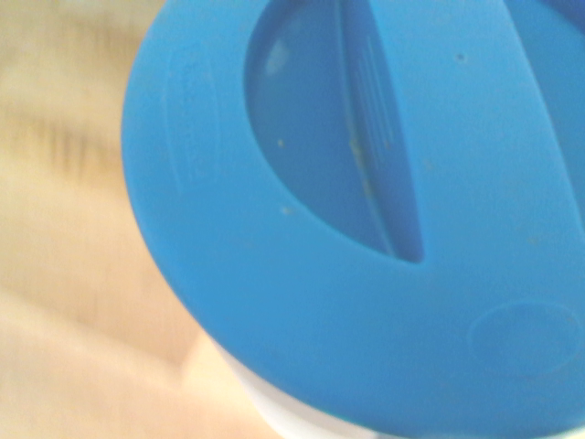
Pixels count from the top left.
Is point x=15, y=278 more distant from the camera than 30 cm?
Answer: Yes.
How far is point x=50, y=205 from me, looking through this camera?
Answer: That's 41.7 cm.
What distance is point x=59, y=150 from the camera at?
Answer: The camera is 43.1 cm from point x=59, y=150.
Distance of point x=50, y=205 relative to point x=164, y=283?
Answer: Just about 10.6 cm.
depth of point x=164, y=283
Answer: Roughly 40.1 cm.
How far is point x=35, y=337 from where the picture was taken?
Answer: 38.7 cm, roughly.
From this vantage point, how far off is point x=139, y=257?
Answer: It's about 40.6 cm away.
